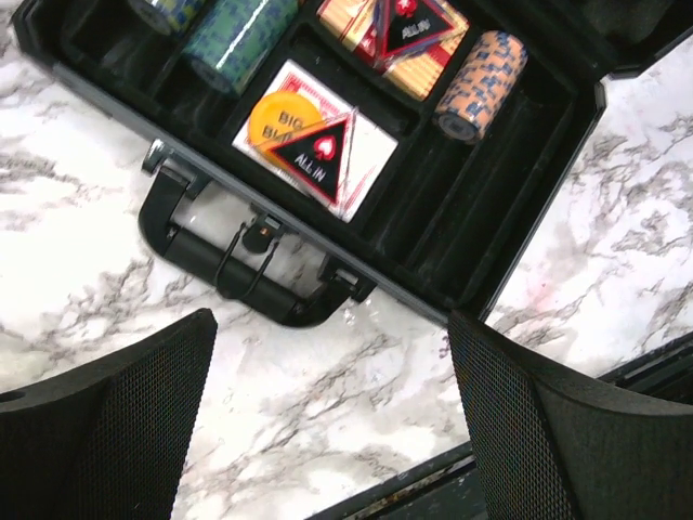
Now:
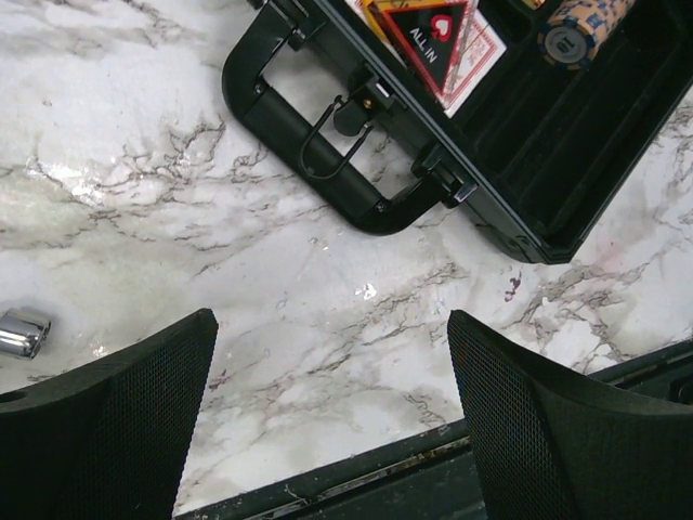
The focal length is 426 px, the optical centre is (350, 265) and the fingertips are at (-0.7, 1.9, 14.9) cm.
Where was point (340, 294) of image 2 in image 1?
[279, 380]
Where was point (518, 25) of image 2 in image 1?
[409, 116]
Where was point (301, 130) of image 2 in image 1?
[214, 259]
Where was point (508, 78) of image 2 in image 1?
[407, 165]
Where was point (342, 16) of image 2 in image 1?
[226, 171]
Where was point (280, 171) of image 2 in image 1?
[207, 289]
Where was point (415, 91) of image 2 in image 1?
[305, 214]
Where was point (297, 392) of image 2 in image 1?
[254, 469]
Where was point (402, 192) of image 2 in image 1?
[317, 291]
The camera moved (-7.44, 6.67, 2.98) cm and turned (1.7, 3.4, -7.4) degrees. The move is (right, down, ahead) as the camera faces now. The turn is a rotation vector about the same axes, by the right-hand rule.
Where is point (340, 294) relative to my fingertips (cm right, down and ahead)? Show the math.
In image 1: (279, 380)
Lens distortion: small
Without the rotation = (279, 380) rotated by (-1.7, -3.4, 7.4) degrees = (237, 383)
Disparity in x = 237 - 340 = -103 px
Pixels from centre = 237 - 350 = -113 px
Depth = (focal length * move right - pixels from centre * move ahead) / disparity = (426 * (-7.44) - (-113) * 2.98) / (-103) = (-3169.44 - (-336.74)) / (-103) = -2832.7 / (-103) = 27.5 cm
Right of the camera = (x - centre x) * depth / focal length = (340 - 350) * 27.5 / 426 = -0.6 cm
Down from the camera = (y - centre y) * depth / focal length = (294 - 265) * 27.5 / 426 = 1.9 cm
From the fingertips = (right, down, depth) - fingertips = (-0.6, 1.9, 27.5) - (-0.7, 1.9, 14.9) = (0.1, 0.0, 12.6) cm
If I closed now, would that point be between the fingertips? no
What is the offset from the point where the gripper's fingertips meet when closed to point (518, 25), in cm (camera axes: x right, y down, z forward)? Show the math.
In image 1: (409, 116)
Lens distortion: small
Without the rotation = (409, 116) rotated by (-1.7, -3.4, 7.4) degrees = (401, 138)
Disparity in x = 401 - 518 = -117 px
Pixels from centre = 401 - 350 = 51 px
Depth = (focal length * move right - pixels from centre * move ahead) / disparity = (426 * (-7.44) - 51 * 2.98) / (-117) = (-3169.44 - 151.98) / (-117) = -3321.42 / (-117) = 28.4 cm
Right of the camera: about 11.4 cm
Down from the camera: about -16.2 cm
From the fingertips = (right, down, depth) - fingertips = (11.4, -16.2, 28.4) - (-0.7, 1.9, 14.9) = (12.1, -18.1, 13.5) cm
If I closed now, would that point be between the fingertips? no
